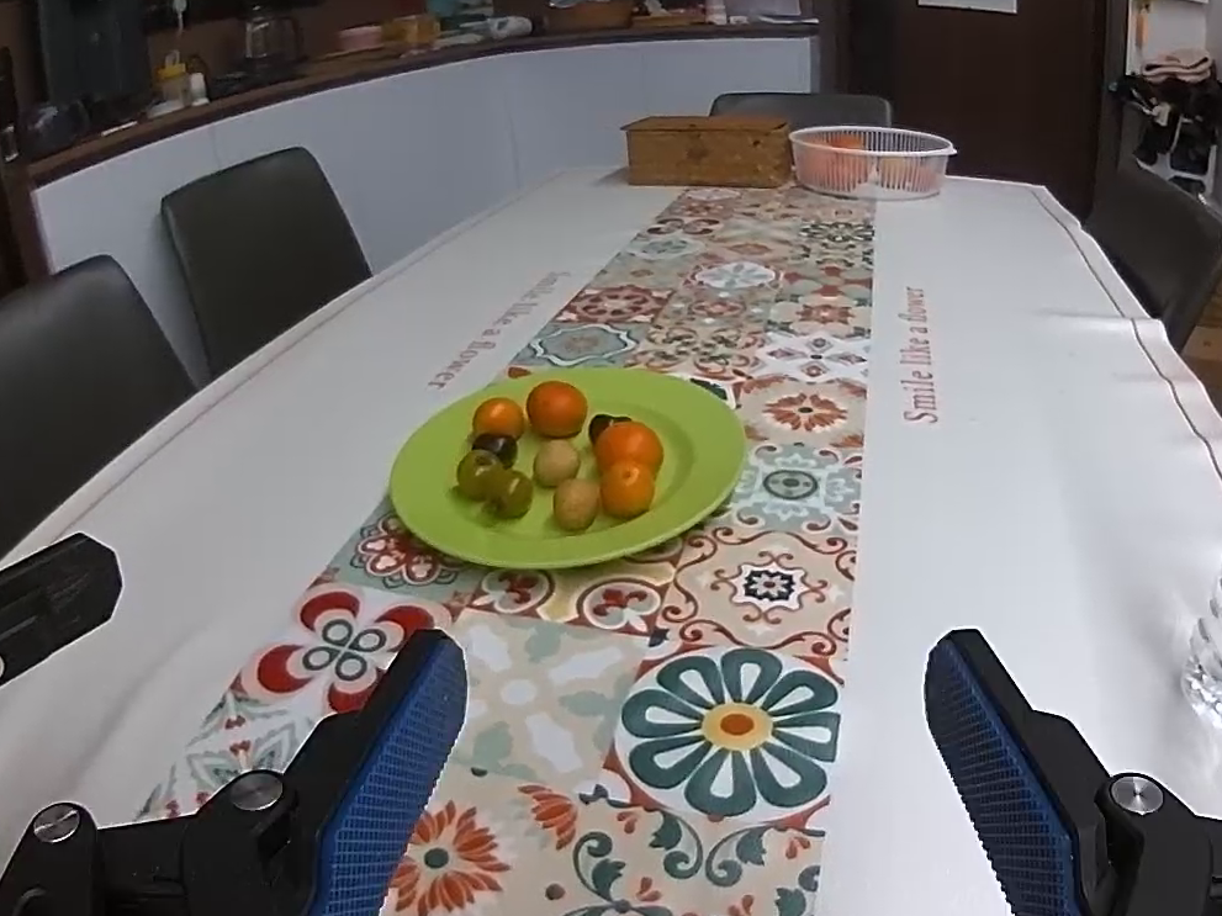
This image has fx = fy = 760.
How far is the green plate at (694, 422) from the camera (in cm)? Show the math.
Actual size ≈ 21.6 cm
Edge pixels: (390, 487), (746, 450)
Size in the image = √((746 - 390)² + (487 - 450)²) = 358 px
Distance = focal length · actual size / size in the image = 760 · 21.6 / 358 = 45.9 cm
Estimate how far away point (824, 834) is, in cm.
25.5
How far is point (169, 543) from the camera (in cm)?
41.7
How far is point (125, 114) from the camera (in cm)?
112.2
